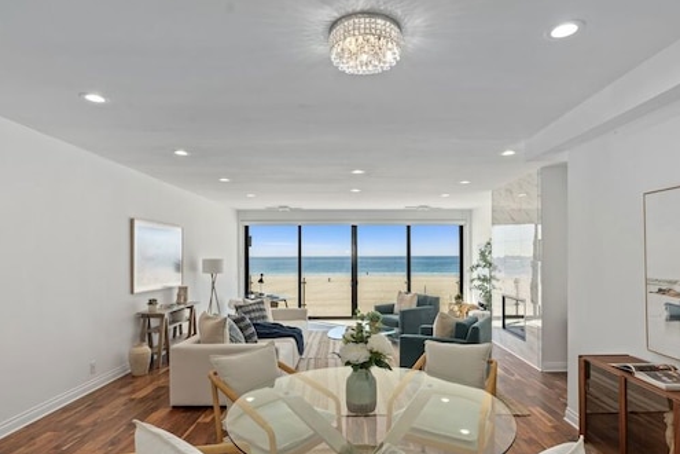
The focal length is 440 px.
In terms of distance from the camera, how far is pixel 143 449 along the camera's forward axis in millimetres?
1502

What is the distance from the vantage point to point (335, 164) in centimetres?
527

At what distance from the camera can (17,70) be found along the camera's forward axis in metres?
2.70

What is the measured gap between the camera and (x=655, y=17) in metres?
2.01

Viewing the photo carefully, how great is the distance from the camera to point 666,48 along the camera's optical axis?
7.60ft

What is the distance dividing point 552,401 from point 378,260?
6495 millimetres

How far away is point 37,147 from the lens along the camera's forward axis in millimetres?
4034

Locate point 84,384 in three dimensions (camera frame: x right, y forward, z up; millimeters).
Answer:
(-2674, 4577, -1653)

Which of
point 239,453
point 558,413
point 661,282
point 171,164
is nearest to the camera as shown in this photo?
point 239,453

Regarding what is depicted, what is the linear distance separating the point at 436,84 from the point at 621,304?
211 centimetres

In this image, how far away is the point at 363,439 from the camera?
86.2 inches

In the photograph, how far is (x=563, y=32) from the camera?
216 cm

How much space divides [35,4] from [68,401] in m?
3.78

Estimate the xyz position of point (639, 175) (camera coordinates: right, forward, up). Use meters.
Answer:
(2.07, 3.02, 0.35)

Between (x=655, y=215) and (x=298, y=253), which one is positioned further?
(x=298, y=253)

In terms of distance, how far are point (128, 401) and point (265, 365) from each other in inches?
87.9

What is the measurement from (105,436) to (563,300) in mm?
5136

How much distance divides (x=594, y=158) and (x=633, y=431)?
2094mm

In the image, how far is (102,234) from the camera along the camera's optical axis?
4990 millimetres

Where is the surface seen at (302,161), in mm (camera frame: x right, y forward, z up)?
(-425, 5139, 744)

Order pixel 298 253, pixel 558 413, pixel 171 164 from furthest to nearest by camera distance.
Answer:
pixel 298 253, pixel 171 164, pixel 558 413

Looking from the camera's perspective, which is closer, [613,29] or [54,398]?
[613,29]

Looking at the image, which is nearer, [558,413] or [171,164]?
[558,413]
